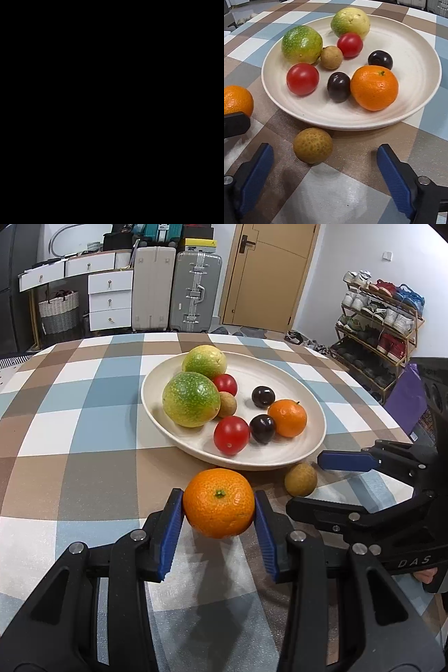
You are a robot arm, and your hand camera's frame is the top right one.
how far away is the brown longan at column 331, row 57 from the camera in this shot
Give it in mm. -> about 182 mm
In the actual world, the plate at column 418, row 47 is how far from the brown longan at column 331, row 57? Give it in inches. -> about 4.7 in
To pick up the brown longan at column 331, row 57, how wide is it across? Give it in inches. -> about 1.0 in
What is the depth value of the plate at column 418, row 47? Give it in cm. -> about 18.7 cm
